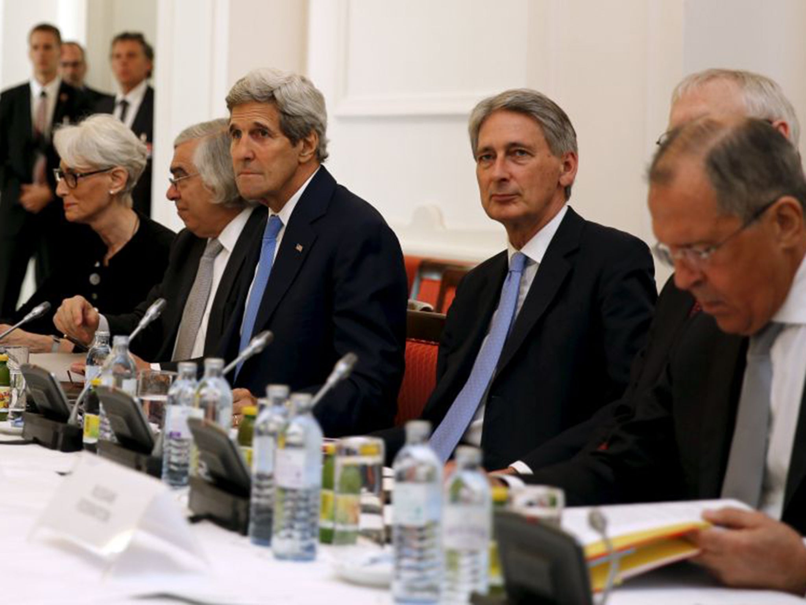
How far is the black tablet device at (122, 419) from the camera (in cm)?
240.8
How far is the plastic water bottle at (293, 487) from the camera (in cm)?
181.9
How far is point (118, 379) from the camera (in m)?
2.689
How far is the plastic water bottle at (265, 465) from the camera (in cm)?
192.8
